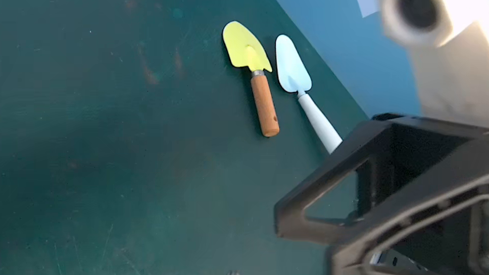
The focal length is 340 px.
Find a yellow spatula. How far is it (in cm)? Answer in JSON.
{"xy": [246, 51], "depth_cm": 49.1}
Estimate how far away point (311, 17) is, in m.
0.636
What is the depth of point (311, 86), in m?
0.553
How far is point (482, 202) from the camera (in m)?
0.131
